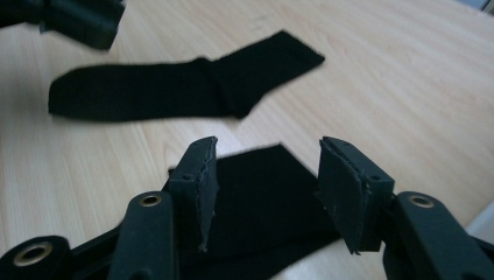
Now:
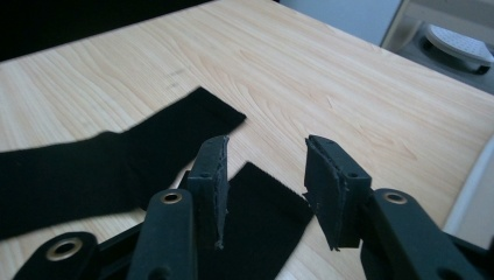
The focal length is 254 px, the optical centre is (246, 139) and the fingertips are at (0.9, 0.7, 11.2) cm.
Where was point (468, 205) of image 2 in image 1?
out of view
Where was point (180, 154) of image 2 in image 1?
[265, 81]
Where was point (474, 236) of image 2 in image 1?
out of view
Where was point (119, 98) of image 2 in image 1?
[210, 34]
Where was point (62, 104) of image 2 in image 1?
[165, 35]
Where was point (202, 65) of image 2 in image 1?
[284, 14]
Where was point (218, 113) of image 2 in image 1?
[298, 53]
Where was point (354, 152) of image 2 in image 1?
[429, 101]
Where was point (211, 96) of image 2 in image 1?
[292, 39]
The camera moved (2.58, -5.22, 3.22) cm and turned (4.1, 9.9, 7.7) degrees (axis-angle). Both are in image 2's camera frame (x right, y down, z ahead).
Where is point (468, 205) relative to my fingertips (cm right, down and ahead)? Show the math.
Match in image 1: out of view, so can't triangulate
Depth by eye ≈ 20.9 cm
Right of the camera ≈ 18.5 cm
Down from the camera ≈ 5.5 cm
From the fingertips = (right, down, depth) - fingertips = (18.5, 5.5, 20.9) - (0.9, 0.7, 11.2) = (17.6, 4.8, 9.7) cm
Would the fingertips close on that exact spot? no
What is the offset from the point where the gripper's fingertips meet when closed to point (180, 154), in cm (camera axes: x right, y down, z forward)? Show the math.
Match in image 1: (265, 81)
Lens distortion: small
Corrected for the turn = (265, 81) rotated by (-4.1, -9.9, -7.7) degrees = (214, 101)
Parallax in y = 101 - 154 = -53 px
Pixels from centre = 101 - 139 = -38 px
Depth = (focal length × move down - pixels from centre × move ahead) / parallax = (254 × (-5.22) - (-38) × 3.22) / (-53) = (-1325.88 - (-122.36)) / (-53) = -1203.52 / (-53) = 22.7 cm
Right of the camera = (x - centre x) × depth / focal length = (180 - 246) × 22.7 / 254 = -5.9 cm
Down from the camera = (y - centre y) × depth / focal length = (154 - 139) × 22.7 / 254 = 1.3 cm
From the fingertips = (right, down, depth) - fingertips = (-5.9, 1.3, 22.7) - (0.9, 0.7, 11.2) = (-6.8, 0.6, 11.5) cm
Would the fingertips close on that exact spot? no
